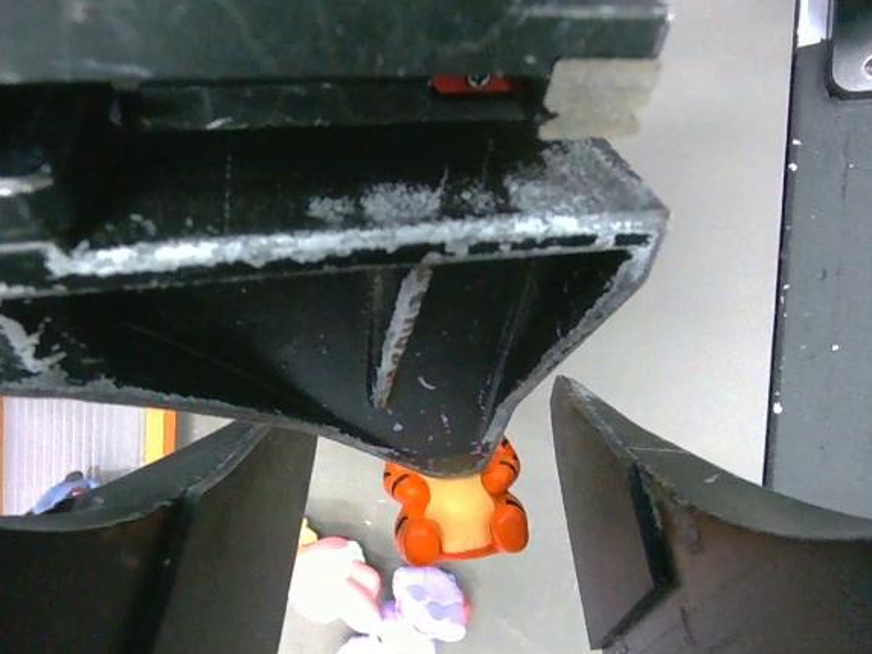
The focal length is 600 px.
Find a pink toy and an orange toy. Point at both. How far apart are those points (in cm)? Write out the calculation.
Pink toy: pixel (334, 587), depth ≈ 29.7 cm
Orange toy: pixel (456, 519), depth ≈ 12.1 cm
Offset in the image plane ≈ 10.8 cm
Depth offset = 29.7 - 12.1 = 17.6 cm
Distance = √(offset in the image plane² + depth offset²) = √(10.8² + 17.6²) = 20.6 cm
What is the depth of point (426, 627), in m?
0.287
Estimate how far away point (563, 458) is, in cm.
13.5
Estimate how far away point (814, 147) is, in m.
0.244
